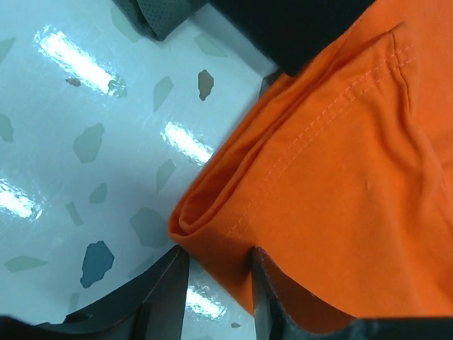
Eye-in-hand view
(1) Which way, and how far, should the hand shift sideways to be centered on the orange-red t-shirt seen at (363, 173)? Tell me briefly.
Solution: Approximately 75 millimeters to the right.
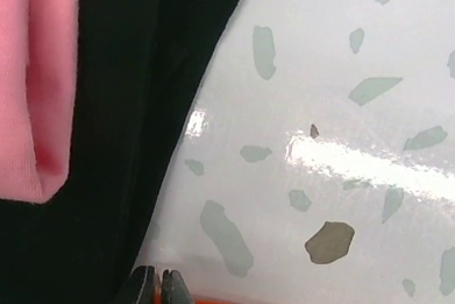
(2) Which way, and how far, should the hand shift sideways to be centered on the black t-shirt seen at (116, 96)? Tell me briefly.
Solution: Approximately 12 millimeters to the left.
